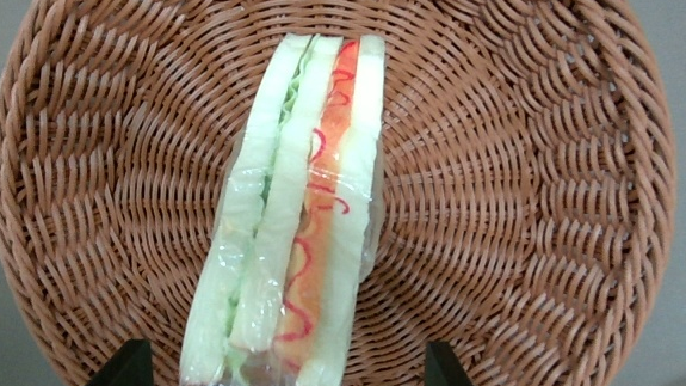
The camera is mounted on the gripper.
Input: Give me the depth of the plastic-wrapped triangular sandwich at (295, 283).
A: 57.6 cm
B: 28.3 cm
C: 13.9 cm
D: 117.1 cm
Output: C
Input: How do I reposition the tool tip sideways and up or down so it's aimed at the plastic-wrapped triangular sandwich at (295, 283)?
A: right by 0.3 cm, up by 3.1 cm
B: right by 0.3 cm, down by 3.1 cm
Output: A
